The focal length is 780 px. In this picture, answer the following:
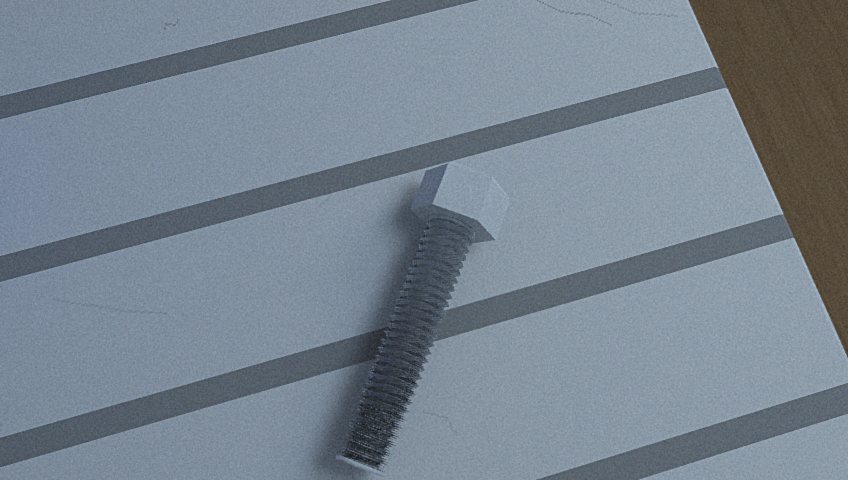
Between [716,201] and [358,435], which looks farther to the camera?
[716,201]

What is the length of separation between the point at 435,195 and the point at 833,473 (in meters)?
0.149

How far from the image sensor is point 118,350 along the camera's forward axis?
0.813 ft

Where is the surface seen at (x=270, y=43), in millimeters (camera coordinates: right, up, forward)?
(-55, 70, 280)

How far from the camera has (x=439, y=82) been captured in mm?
276

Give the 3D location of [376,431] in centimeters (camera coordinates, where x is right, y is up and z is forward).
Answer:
(-1.4, -5.5, 22.5)

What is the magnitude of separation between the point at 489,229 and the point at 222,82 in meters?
0.110

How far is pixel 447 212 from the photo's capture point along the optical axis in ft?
0.784

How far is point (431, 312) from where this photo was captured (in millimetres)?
235

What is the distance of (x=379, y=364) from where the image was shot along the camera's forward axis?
0.233m

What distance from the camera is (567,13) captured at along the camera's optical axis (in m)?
0.285

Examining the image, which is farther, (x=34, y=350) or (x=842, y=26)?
(x=842, y=26)

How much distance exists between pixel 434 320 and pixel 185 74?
0.126 m

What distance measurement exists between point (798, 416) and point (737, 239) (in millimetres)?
59

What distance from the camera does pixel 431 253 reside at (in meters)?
0.239

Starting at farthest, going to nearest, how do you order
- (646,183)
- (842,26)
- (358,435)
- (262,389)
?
(842,26), (646,183), (262,389), (358,435)

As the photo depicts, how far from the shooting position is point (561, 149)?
27.0cm
